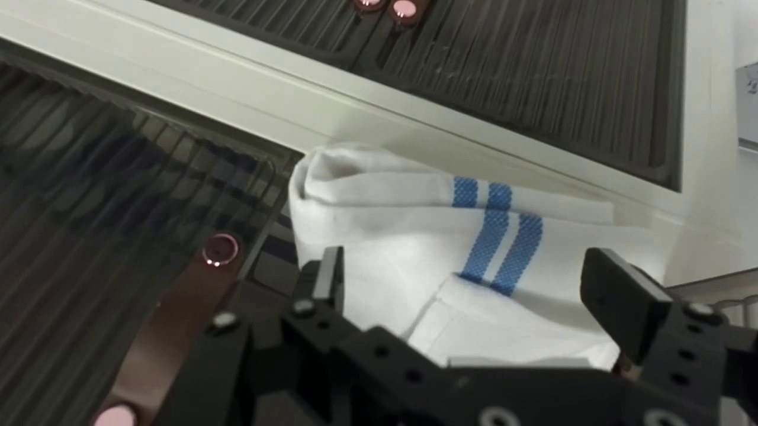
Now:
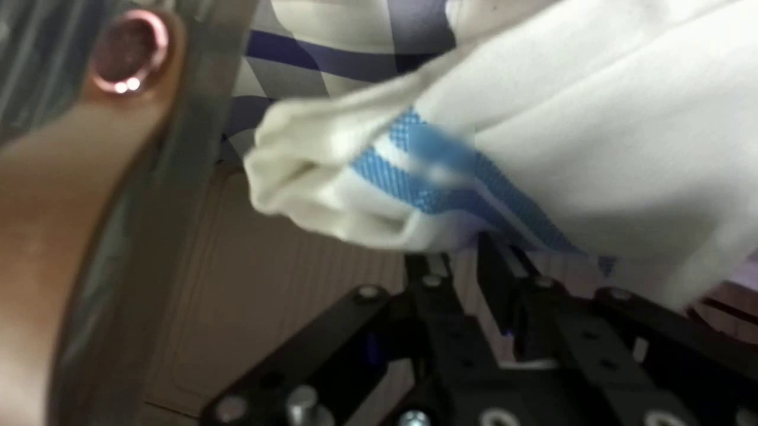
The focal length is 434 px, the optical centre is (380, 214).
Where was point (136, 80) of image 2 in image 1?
[225, 262]
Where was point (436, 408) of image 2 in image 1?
on the gripper
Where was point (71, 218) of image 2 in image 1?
[197, 316]
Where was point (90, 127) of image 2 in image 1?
[201, 279]
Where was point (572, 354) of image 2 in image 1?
on the gripper
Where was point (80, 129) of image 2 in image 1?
[197, 279]
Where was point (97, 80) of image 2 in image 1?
[204, 258]
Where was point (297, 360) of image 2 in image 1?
on the gripper
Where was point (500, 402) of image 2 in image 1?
on the gripper
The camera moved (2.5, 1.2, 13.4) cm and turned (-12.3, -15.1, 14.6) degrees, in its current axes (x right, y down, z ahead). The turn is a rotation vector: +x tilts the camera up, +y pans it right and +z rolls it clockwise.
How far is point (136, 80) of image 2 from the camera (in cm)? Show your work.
In image 1: (225, 262)
Lens distortion: small
Corrected for the turn = (225, 262) rotated by (12.3, 15.1, -14.6) degrees = (350, 190)
Parallax in x = 350 - 136 = 214 px
Pixels from centre = 350 - 380 = -30 px
Depth = (focal length · move right - pixels from centre · move ahead) / parallax = (434 · 2.5 - (-30) · 13.4) / 214 = (1085 - (-402)) / 214 = 1487 / 214 = 6.9 cm
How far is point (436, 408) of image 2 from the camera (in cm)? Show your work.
In image 1: it moves with the camera, so can't triangulate
Depth by eye ≈ 8.5 cm
